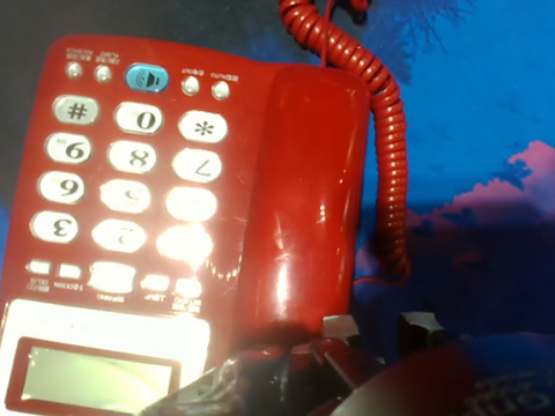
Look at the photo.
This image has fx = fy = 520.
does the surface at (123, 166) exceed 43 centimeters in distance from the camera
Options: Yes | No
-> No
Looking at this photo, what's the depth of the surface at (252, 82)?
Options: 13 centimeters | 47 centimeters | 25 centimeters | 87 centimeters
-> 25 centimeters
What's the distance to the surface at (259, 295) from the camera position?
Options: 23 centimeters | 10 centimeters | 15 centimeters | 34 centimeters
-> 23 centimeters
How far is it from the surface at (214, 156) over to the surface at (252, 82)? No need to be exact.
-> 4 centimeters
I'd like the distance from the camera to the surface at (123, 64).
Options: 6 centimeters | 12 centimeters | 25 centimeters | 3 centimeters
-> 25 centimeters
